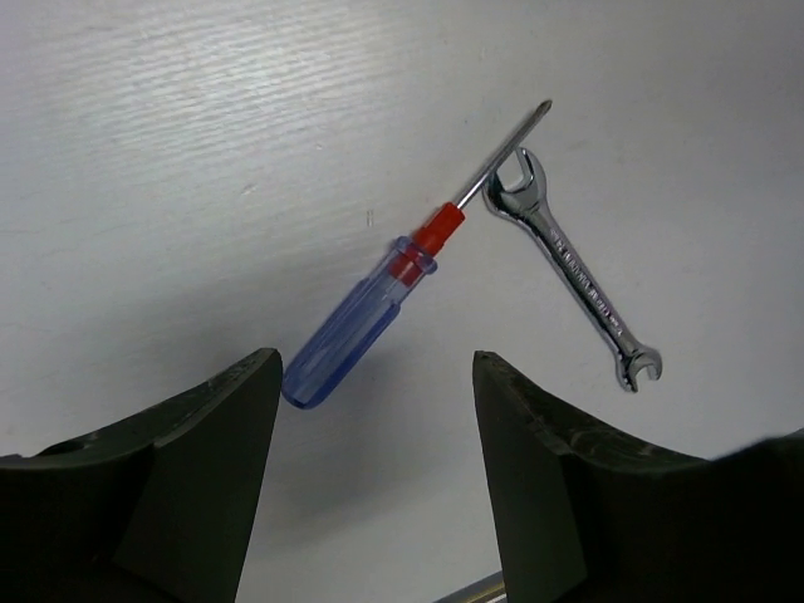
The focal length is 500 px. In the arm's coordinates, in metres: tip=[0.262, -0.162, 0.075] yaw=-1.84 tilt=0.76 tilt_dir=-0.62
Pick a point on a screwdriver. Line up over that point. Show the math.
Screwdriver: at (367, 310)
Where the gripper would land: (341, 326)
Gap right in the image ≈ 0.010 m
Gap up in the image ≈ 0.006 m
Image right, in the arm's axes = (cos(yaw), sin(yaw)) = (cos(-1.84), sin(-1.84)) = (-0.266, -0.964)
Image up, in the arm's axes = (-sin(yaw), cos(yaw)) = (0.964, -0.266)
Move = gap right * image right + gap up * image up = 0.010 * (-0.266, -0.964) + 0.006 * (0.964, -0.266) = (0.003, -0.011) m
Target = tip + move = (0.262, -0.162) + (0.003, -0.011) = (0.265, -0.173) m
Length of the move = sqrt(0.003^2 + (-0.011)^2) = 0.011 m
Lined up before the move (within 0.02 m)? 0.011 < 0.02, so yes
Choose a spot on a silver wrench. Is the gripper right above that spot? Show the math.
Silver wrench: at (523, 206)
Where the gripper would land: (341, 326)
Gap right in the image ≈ 0.085 m
Gap up in the image ≈ 0.046 m
Image right, in the arm's axes = (cos(yaw), sin(yaw)) = (cos(-1.84), sin(-1.84)) = (-0.266, -0.964)
Image up, in the arm's axes = (-sin(yaw), cos(yaw)) = (0.964, -0.266)
Move = gap right * image right + gap up * image up = 0.085 * (-0.266, -0.964) + 0.046 * (0.964, -0.266) = (0.022, -0.094) m
Target = tip + move = (0.262, -0.162) + (0.022, -0.094) = (0.284, -0.256) m
Length of the move = sqrt(0.022^2 + (-0.094)^2) = 0.097 m
Lined up (within 0.02 m)? 0.097 >= 0.02, so no
